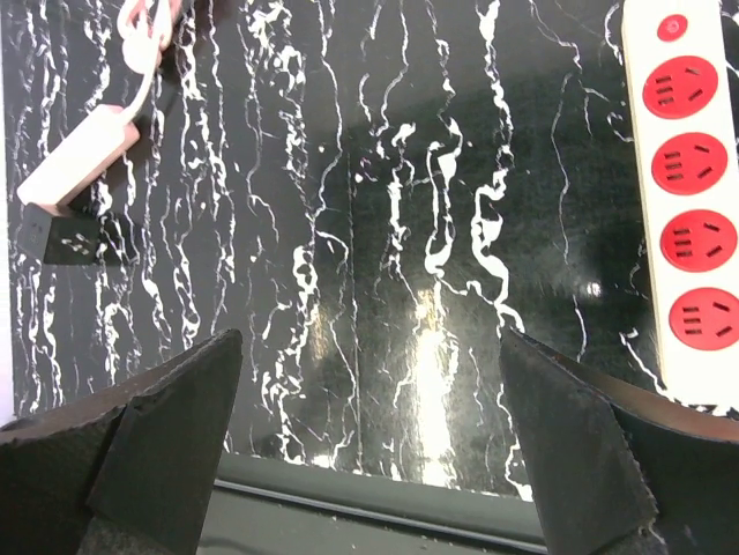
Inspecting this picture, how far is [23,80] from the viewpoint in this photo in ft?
2.10

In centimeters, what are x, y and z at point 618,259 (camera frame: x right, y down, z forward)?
(16.3, -1.5, 30.0)

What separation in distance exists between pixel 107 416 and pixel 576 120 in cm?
32.7

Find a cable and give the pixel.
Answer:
[75, 156]

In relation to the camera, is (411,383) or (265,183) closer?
(411,383)

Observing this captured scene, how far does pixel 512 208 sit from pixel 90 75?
557 millimetres

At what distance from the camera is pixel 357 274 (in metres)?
0.39

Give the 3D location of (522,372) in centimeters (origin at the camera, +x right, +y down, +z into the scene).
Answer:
(4.2, 2.5, 12.6)

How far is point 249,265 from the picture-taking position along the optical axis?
447 millimetres

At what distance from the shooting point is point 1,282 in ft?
2.19

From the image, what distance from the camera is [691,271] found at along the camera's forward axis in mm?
256

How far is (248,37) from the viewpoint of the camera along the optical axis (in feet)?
1.46

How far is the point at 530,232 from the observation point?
1.067 feet

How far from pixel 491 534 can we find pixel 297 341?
0.743 feet

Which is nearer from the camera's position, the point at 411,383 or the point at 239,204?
the point at 411,383

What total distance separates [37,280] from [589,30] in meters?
0.72

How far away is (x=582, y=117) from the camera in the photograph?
309mm

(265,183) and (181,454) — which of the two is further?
(265,183)
